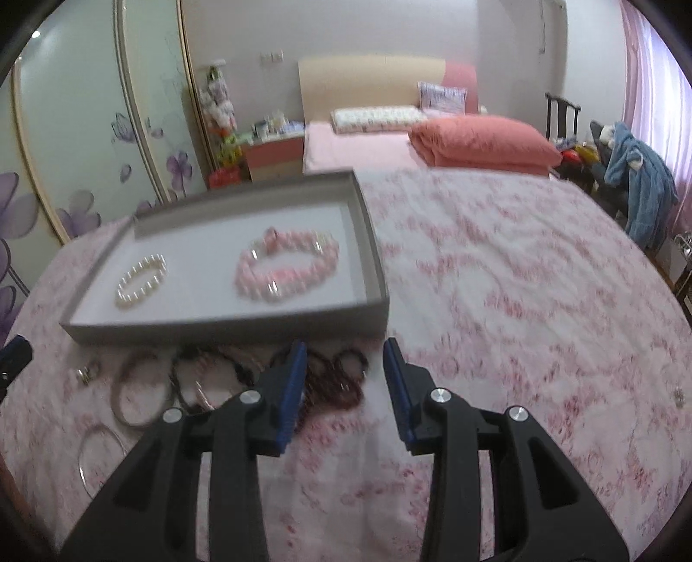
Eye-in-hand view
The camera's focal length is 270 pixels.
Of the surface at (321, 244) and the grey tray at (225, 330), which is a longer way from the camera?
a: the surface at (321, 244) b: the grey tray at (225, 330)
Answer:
a
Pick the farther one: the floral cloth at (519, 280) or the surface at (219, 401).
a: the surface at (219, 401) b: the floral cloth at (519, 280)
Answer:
b
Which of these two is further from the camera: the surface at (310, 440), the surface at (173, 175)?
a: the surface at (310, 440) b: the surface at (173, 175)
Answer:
b
